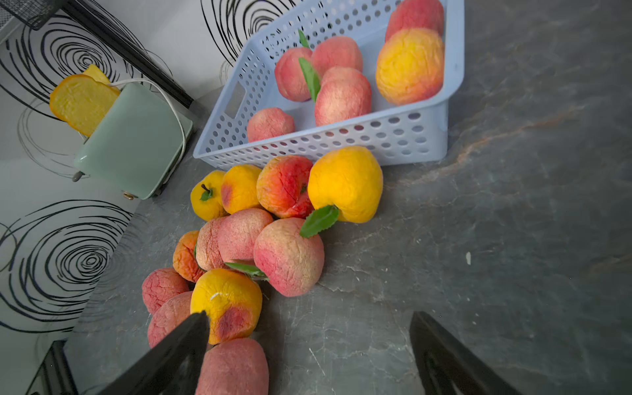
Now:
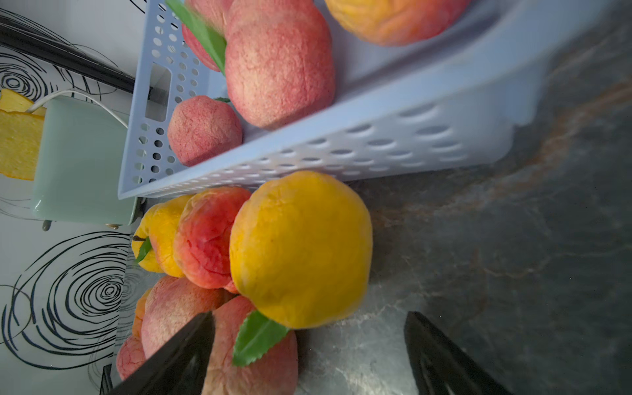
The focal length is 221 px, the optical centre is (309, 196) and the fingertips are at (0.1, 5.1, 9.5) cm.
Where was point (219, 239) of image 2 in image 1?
[296, 176]
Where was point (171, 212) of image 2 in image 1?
[247, 168]
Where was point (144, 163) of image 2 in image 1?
[215, 141]
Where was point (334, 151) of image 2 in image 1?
[378, 134]
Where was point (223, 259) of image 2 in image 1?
[296, 188]
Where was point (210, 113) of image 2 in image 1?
[284, 119]
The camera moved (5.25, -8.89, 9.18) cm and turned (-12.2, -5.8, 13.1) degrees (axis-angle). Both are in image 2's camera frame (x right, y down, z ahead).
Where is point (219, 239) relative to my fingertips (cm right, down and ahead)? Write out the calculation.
Same point in image 1: (296, 176)
Lens distortion: small
Without the rotation = (296, 176) rotated by (12.2, 5.8, -13.1) degrees = (308, 128)
Disparity in y = 128 − 239 = -111 px
Pixels from centre = 128 − 196 = -68 px
Depth = (focal length × move down − pixels from centre × move ahead) / disparity = (221 × (-8.89) − (-68) × 9.18) / (-111) = (-1964.69 − (-624.24)) / (-111) = -1340.45 / (-111) = 12.1 cm
Right of the camera ≈ -4.9 cm
Down from the camera ≈ 2.2 cm
Offset = (right, down, depth) − fingertips = (-4.9, 2.2, 12.1) − (0.1, 5.1, 9.5) = (-5.0, -2.9, 2.6) cm
Between the fingers? no
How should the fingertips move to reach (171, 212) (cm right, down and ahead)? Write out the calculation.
Same point in image 1: (247, 168)
Lens distortion: small
Without the rotation = (247, 168) rotated by (12.2, 5.8, -13.1) degrees = (258, 133)
Disparity in x = 258 − 171 = 87 px
Pixels from centre = 258 − 309 = -51 px
Depth = (focal length × move right − pixels from centre × move ahead) / disparity = (221 × 5.25 − (-51) × 9.18) / 87 = (1160.25 − (-468.18)) / 87 = 1628.43 / 87 = 18.7 cm
Right of the camera = (x − centre x) × depth / focal length = (171 − 309) × 18.7 / 221 = -11.7 cm
Down from the camera = (y − centre y) × depth / focal length = (212 − 196) × 18.7 / 221 = 1.4 cm
Offset = (right, down, depth) − fingertips = (-11.7, 1.4, 18.7) − (0.1, 5.1, 9.5) = (-11.8, -3.7, 9.2) cm
Between the fingers? no
